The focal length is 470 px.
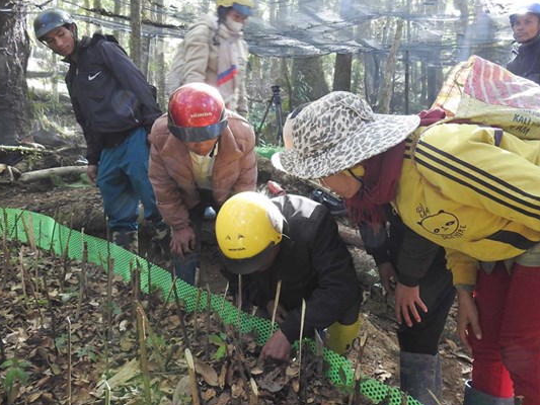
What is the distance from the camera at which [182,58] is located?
13.8 ft

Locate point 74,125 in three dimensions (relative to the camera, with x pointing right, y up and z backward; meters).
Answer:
(-6.15, 2.44, -14.79)

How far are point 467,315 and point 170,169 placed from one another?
200cm

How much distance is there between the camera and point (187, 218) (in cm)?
337

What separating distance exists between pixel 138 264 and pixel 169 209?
2.30 feet

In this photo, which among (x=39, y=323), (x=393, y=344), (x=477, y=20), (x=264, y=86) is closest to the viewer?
(x=39, y=323)

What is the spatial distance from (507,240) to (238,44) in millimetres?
3231

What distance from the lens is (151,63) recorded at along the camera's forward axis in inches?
584

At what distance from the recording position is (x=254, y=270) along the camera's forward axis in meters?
2.26

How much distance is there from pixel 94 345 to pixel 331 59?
2763cm

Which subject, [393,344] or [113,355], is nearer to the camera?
[113,355]

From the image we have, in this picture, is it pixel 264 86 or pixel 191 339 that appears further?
pixel 264 86

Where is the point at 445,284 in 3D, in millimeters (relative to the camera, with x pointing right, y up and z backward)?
(890, -414, -2391)

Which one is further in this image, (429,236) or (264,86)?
(264,86)

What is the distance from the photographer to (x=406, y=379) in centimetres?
250

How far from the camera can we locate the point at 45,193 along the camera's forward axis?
226 inches

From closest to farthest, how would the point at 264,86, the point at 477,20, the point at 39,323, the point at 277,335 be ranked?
the point at 277,335 → the point at 39,323 → the point at 477,20 → the point at 264,86

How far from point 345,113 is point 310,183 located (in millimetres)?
3756

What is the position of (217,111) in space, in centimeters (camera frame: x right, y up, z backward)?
(-32, 54, -282)

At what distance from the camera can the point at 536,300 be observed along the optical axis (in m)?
1.78

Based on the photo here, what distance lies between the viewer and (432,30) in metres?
8.27

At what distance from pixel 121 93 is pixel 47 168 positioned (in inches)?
125

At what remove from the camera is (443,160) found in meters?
1.57
